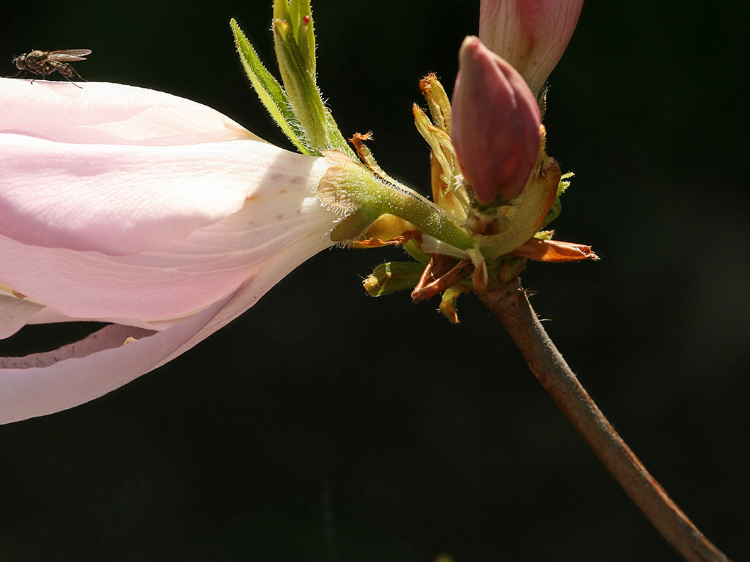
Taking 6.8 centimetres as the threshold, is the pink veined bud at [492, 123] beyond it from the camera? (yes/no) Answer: Yes.
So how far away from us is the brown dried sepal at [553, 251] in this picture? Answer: 11.6 centimetres.
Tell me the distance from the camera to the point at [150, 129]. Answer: 12.1 centimetres.
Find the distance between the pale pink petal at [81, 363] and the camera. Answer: 11.4 centimetres.
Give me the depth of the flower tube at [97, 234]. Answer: 10.7 centimetres.
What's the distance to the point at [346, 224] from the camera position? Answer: 11.6 centimetres.
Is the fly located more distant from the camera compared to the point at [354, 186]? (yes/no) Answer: Yes.
